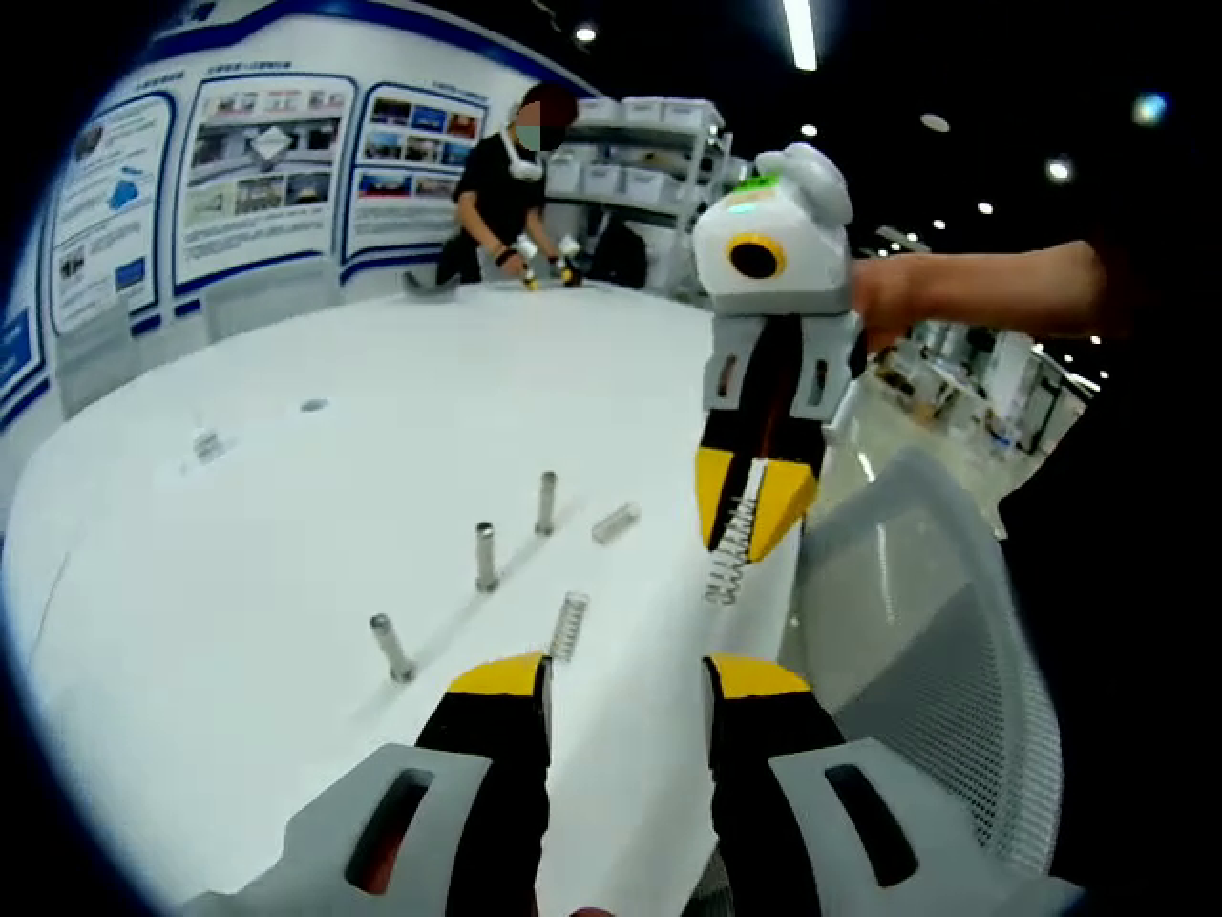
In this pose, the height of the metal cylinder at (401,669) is 2 inches.
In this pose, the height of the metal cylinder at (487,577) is 2 inches.
